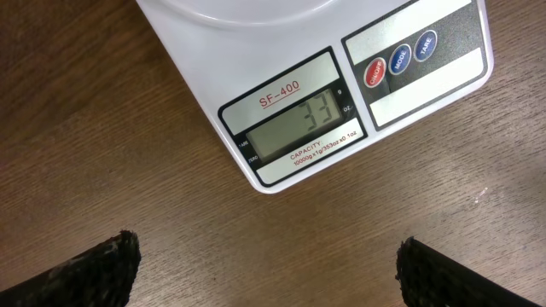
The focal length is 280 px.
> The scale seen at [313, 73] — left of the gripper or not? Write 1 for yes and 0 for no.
0
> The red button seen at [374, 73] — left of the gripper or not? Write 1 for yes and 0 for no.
0
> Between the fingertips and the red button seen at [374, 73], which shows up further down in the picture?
the fingertips
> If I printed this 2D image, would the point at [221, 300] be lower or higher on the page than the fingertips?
lower
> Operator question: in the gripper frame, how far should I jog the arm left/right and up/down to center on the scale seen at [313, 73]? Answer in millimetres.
right 21, then up 46
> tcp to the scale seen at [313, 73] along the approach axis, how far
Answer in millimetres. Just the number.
78
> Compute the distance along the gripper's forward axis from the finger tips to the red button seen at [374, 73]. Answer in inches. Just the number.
3.2
